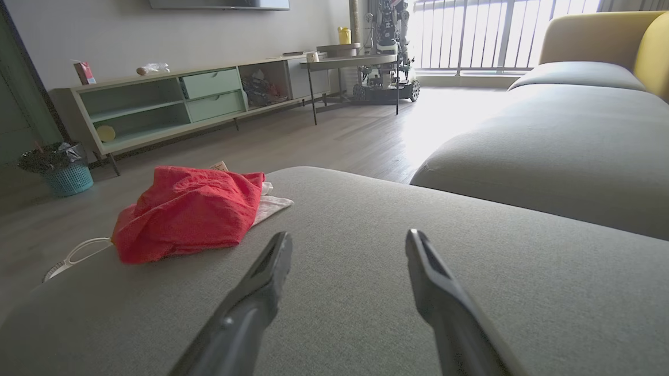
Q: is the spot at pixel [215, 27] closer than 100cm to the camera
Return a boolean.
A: False
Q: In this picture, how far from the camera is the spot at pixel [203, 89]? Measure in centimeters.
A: 191.8cm.
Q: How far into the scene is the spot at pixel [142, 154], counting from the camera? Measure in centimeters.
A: 206.8cm.
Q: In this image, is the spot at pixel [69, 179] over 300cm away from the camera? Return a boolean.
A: False
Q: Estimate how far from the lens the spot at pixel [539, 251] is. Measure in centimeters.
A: 26.0cm.
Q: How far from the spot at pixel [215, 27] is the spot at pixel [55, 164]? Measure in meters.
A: 1.430m.
